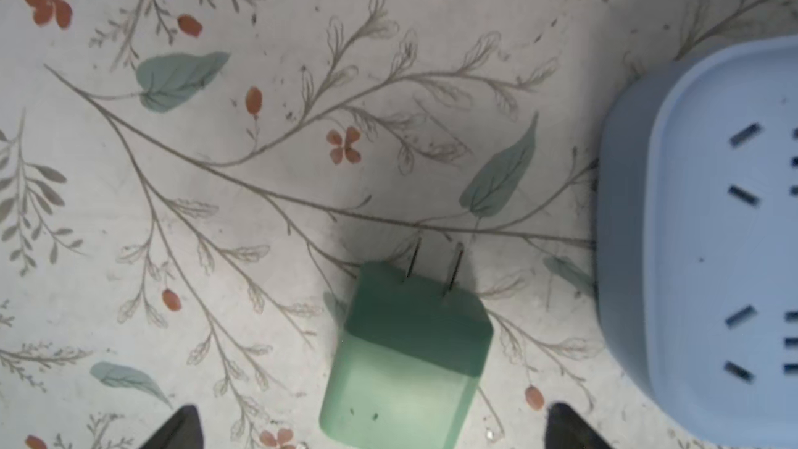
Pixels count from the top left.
Prompt: If the box drawn around the light-blue cube socket at x=781, y=172 is expanded until it covers the green plug at x=415, y=341 too, which vertical edge of the box stays where it was, the left or right one?
A) right B) left
Response: A

Prompt: To stop the green plug at x=415, y=341 from being pushed sideways into the light-blue cube socket at x=781, y=172, which side of the green plug at x=415, y=341 should a stopper go on, right or left, as the camera sees it?
A) left B) right
Response: B

